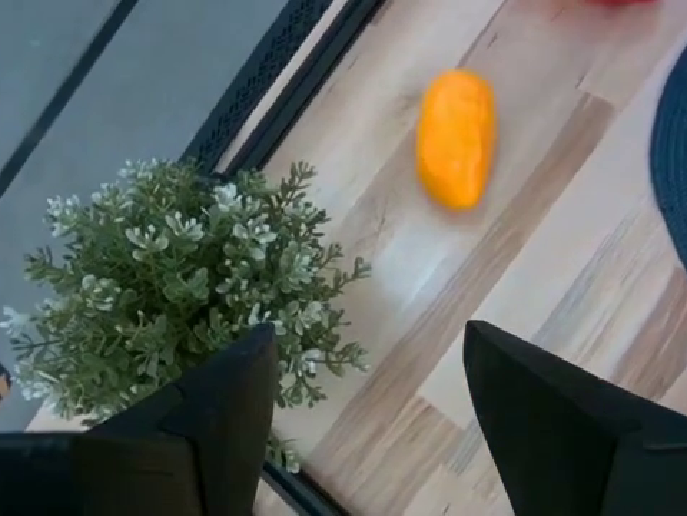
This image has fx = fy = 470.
Give me the position of the orange pepper, taking the gripper's closed fingertip point as the reference, in cm along the camera axes (x right, y down, z forward).
Answer:
[8.5, -11.7, 22.9]
Tell me where the bushy potted plant is, measured from the fingertips: x, y, z in cm, camera axes x right, y down, z forward.
Answer:
[-7.2, -2.0, 11.0]
